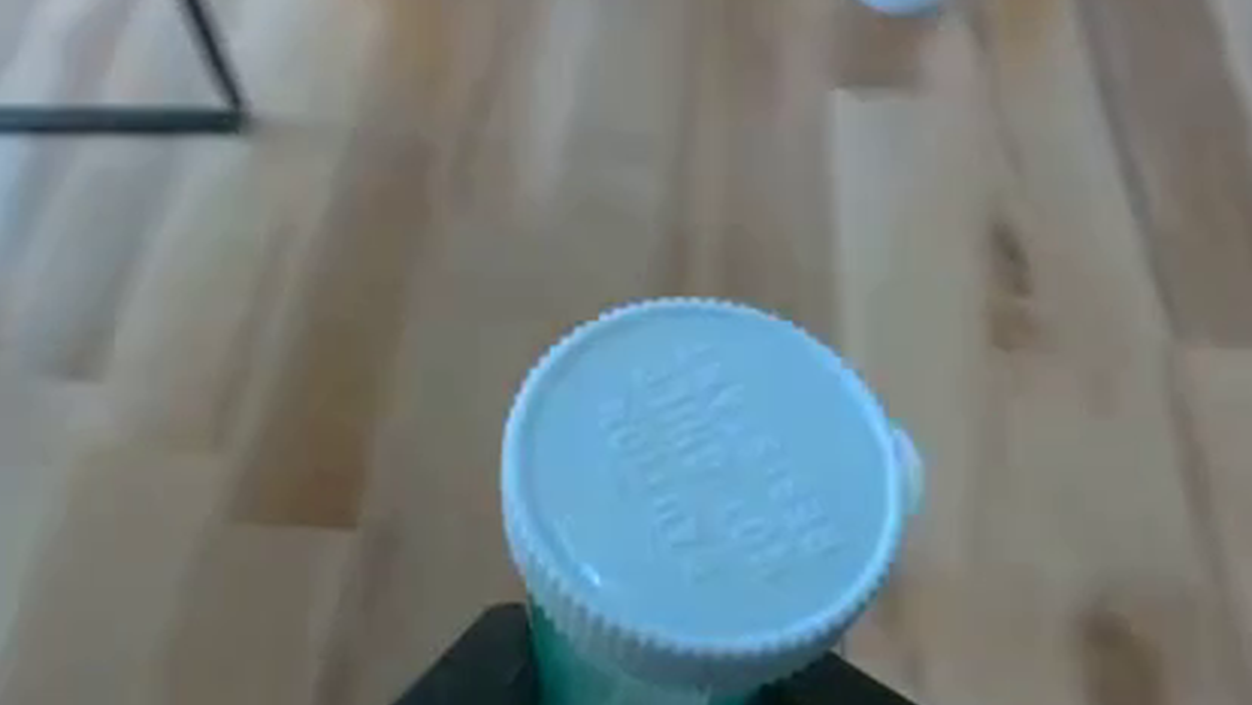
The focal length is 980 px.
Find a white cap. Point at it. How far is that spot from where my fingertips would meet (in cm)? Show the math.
Where the fingertips would meet: at (647, 658), depth ≈ 11.0 cm
White cap: at (709, 458), depth ≈ 6.9 cm
Forward = object depth - fingertip depth = 6.9 - 11.0 = -4.1 cm
Right of the fingertips ≈ 0.1 cm
Down from the fingertips ≈ -2.1 cm
Distance = √(forward² + right² + down²) = √((-4.1)² + 0.1² + (-2.1)²) = 4.6 cm
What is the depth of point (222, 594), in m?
0.265
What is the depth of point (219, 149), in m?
0.345
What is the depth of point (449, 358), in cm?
29.4
